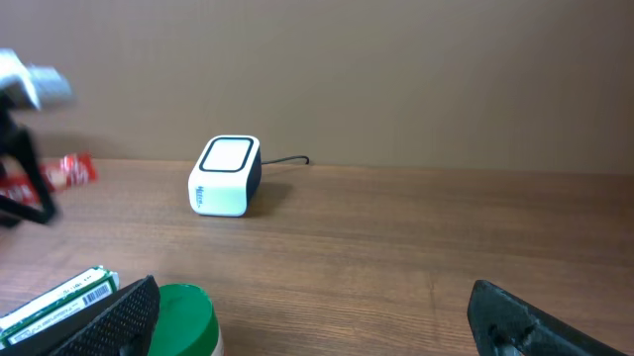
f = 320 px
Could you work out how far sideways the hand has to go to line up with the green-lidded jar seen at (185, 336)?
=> Left 8.1 centimetres.
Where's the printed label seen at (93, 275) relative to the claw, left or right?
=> Left.
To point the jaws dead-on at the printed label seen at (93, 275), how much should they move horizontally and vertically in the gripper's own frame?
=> Left 23.0 centimetres, down 15.9 centimetres.
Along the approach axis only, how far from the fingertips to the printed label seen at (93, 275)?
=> 18.5 centimetres.
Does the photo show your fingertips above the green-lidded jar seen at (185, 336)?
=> Yes.
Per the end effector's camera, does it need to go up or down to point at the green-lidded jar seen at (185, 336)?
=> Down.
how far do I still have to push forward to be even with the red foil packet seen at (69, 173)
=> 21.6 centimetres.
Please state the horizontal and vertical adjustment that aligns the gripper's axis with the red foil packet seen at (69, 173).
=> Left 24.4 centimetres, down 5.7 centimetres.
